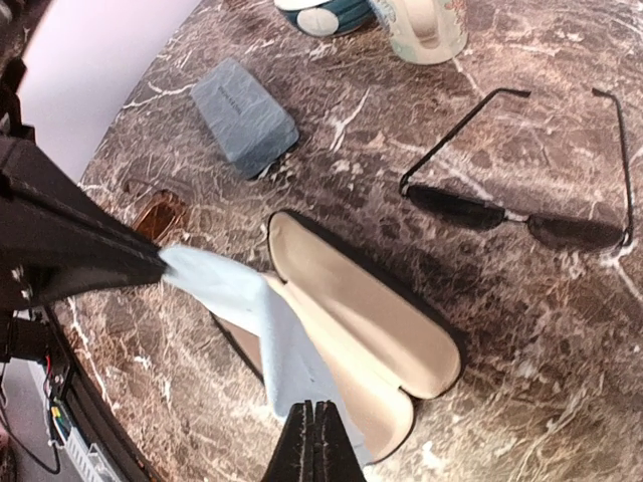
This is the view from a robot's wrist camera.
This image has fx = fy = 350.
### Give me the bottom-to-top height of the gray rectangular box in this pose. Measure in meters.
0.035

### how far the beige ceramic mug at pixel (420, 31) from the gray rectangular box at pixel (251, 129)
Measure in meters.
0.165

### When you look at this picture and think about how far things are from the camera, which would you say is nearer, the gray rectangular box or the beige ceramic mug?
beige ceramic mug

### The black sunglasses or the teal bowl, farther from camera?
teal bowl

